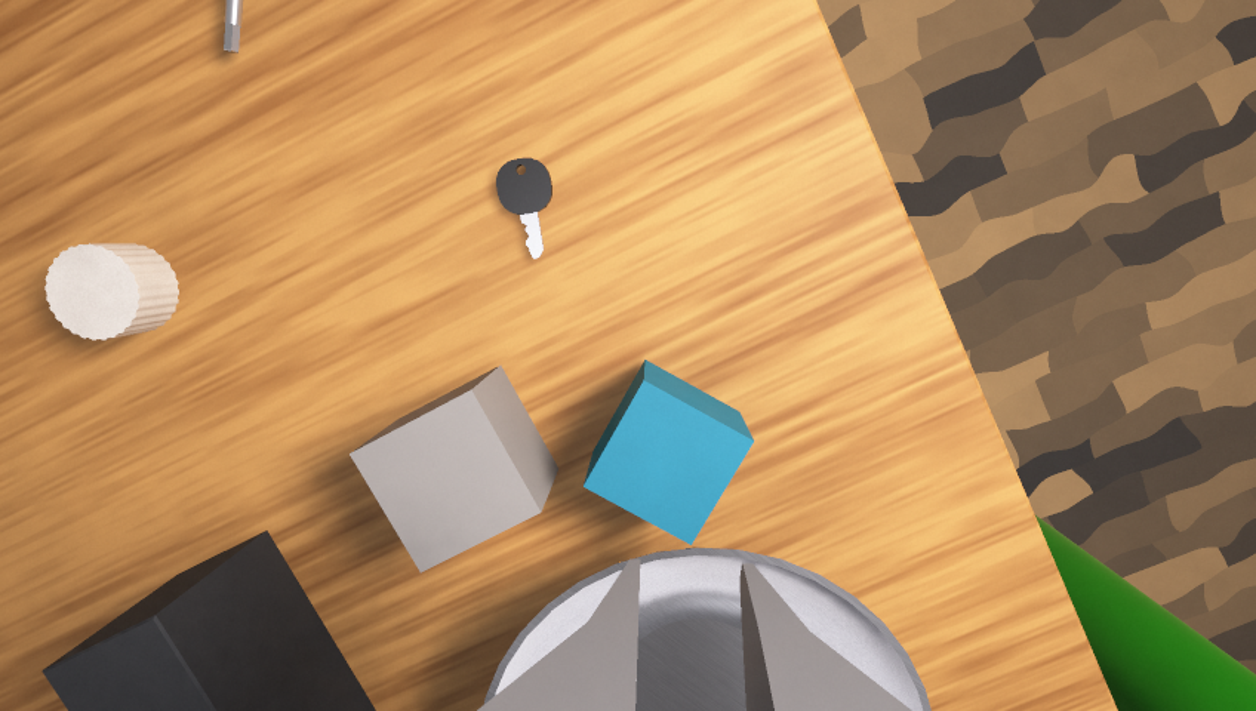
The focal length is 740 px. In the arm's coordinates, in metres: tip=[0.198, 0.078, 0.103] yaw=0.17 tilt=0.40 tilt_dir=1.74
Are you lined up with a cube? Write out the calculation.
Cube: pixel (668, 452)
Spot straight below the gripper: (673, 421)
Gap right in the picture ≈ -0.001 m
Gap up in the picture ≈ -0.012 m
Picture right, in the arm's axes = (cos(yaw), sin(yaw)) = (cos(0.17), sin(0.17)) = (0.986, 0.169)
Picture up, in the arm's axes = (-sin(yaw), cos(yaw)) = (-0.169, 0.986)
Move = gap right × picture right + gap up × picture up = -0.001 × (0.986, 0.169) + (-0.012) × (-0.169, 0.986) = (0.001, -0.012) m
New position = tip + move = (0.198, 0.078) + (0.001, -0.012) = (0.199, 0.066) m
Distance to move = √(0.001² + (-0.012)²) = 0.012 m
Lined up (within 0.02 m)? 0.012 < 0.02, so yes
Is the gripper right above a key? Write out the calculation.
Key: pixel (526, 196)
Spot straight below the gripper: (673, 421)
Gap right in the picture ≈ -0.061 m
Gap up in the picture ≈ 0.081 m
Picture right, in the arm's axes = (cos(yaw), sin(yaw)) = (cos(0.17), sin(0.17)) = (0.986, 0.169)
Picture up, in the arm's axes = (-sin(yaw), cos(yaw)) = (-0.169, 0.986)
Move = gap right × picture right + gap up × picture up = -0.061 × (0.986, 0.169) + 0.081 × (-0.169, 0.986) = (-0.074, 0.070) m
New position = tip + move = (0.198, 0.078) + (-0.074, 0.070) = (0.124, 0.148) m
Distance to move = √((-0.074)² + 0.070²) = 0.102 m
Lined up (within 0.02 m)? 0.102 ≥ 0.02, so no
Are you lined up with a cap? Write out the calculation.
Cap: pixel (111, 289)
Spot straight below the gripper: (673, 421)
Gap right in the picture ≈ -0.220 m
Gap up in the picture ≈ 0.040 m
Picture right, in the arm's axes = (cos(yaw), sin(yaw)) = (cos(0.17), sin(0.17)) = (0.986, 0.169)
Picture up, in the arm's axes = (-sin(yaw), cos(yaw)) = (-0.169, 0.986)
Move = gap right × picture right + gap up × picture up = -0.220 × (0.986, 0.169) + 0.040 × (-0.169, 0.986) = (-0.224, 0.002) m
New position = tip + move = (0.198, 0.078) + (-0.224, 0.002) = (-0.026, 0.080) m
Distance to move = √((-0.224)² + 0.002²) = 0.224 m
Lined up (within 0.02 m)? 0.224 ≥ 0.02, so no
